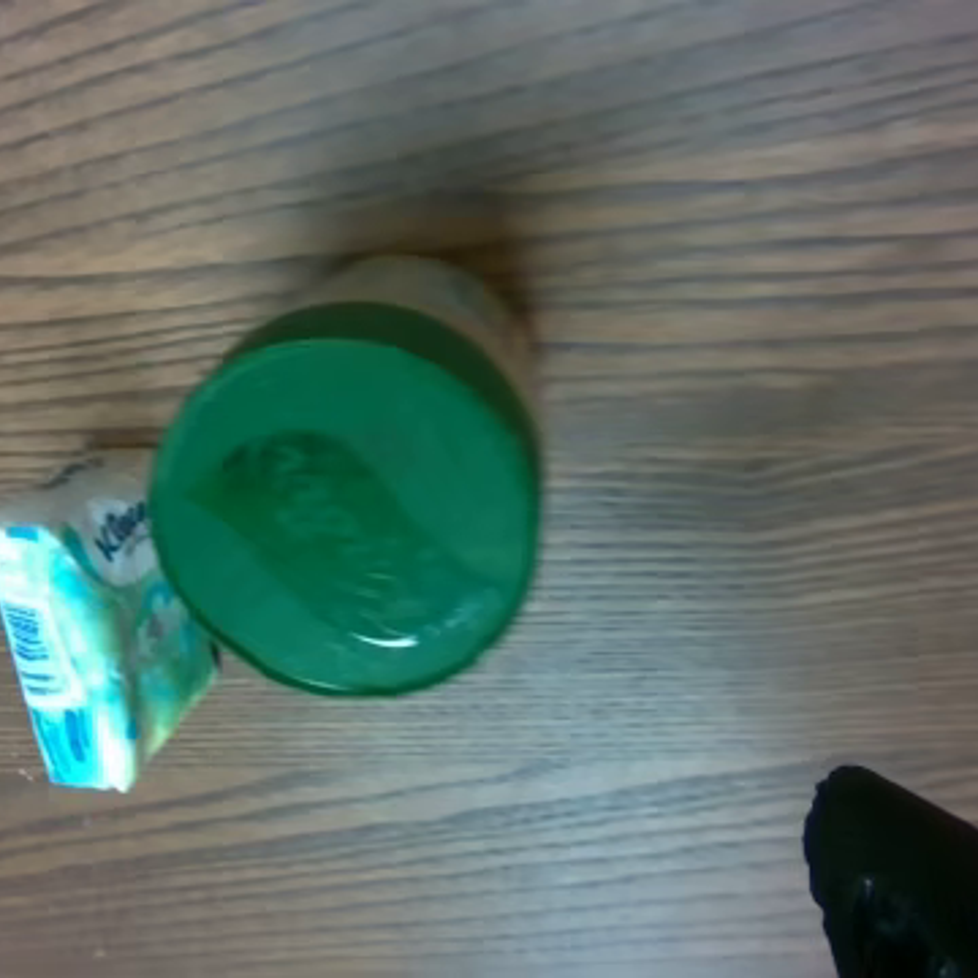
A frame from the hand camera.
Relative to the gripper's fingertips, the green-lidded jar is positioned 0.7 centimetres to the left, 1.1 centimetres up and 5.7 centimetres forward.
